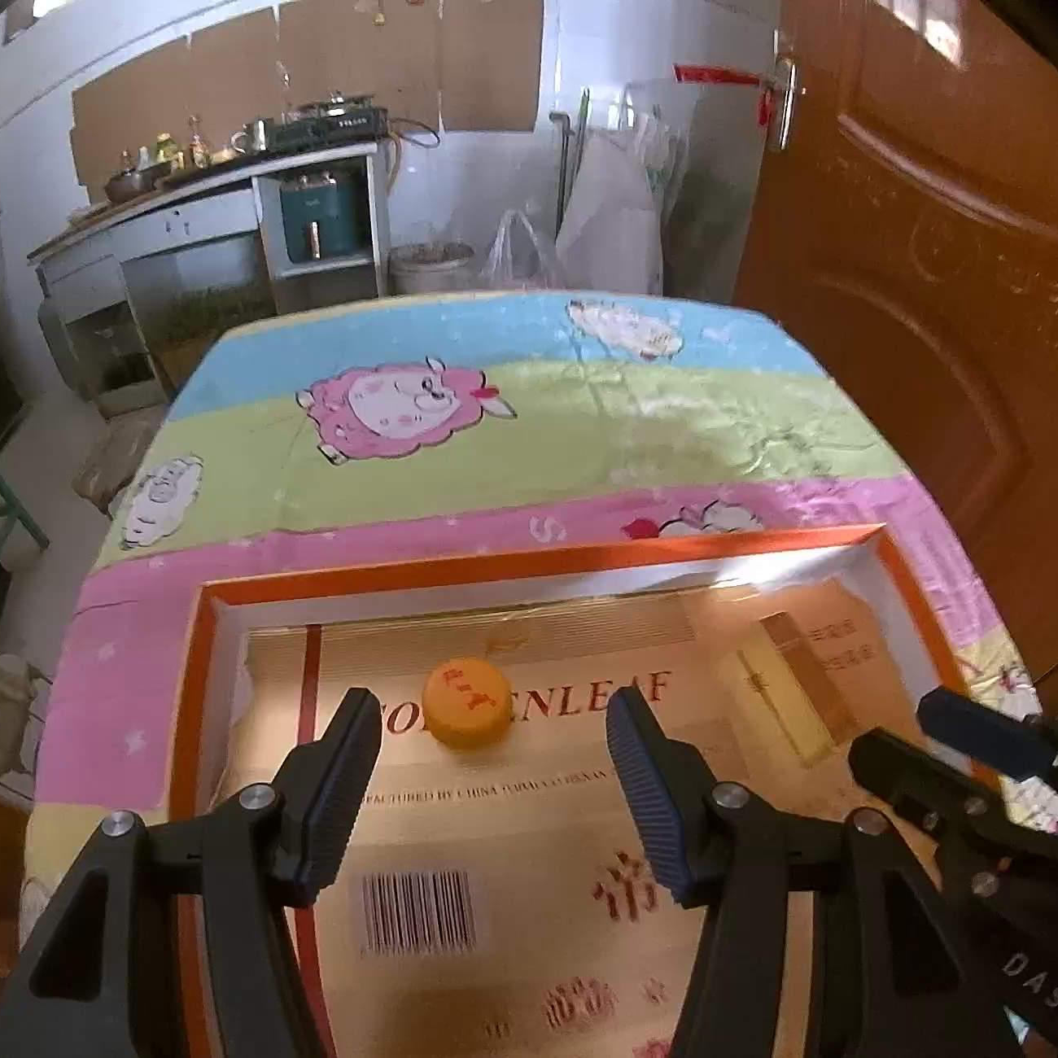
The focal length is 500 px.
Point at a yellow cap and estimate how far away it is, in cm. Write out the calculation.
Position in the image: (468, 696)
Edge pixels: (466, 657), (466, 748)
Size in the image = 748 - 657 = 91 px
Physical size ≈ 3.0 cm
Distance from the camera = focal length × physical size / size in the image = 500 × 3.0 / 91 = 16.5 cm
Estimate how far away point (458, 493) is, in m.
0.237
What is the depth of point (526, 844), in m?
0.136
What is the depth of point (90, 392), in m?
1.325
